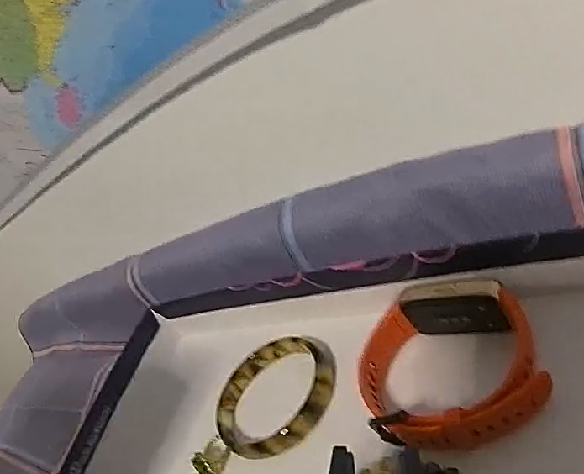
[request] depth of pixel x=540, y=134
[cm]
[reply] 21.7 centimetres
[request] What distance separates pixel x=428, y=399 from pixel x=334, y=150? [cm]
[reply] 15.6 centimetres
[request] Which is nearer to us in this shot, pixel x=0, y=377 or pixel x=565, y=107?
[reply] pixel x=565, y=107
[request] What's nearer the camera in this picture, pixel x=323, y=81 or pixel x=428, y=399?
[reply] pixel x=428, y=399
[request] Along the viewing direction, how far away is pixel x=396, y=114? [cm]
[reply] 25.6 centimetres
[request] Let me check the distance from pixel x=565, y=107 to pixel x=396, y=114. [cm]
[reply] 8.4 centimetres
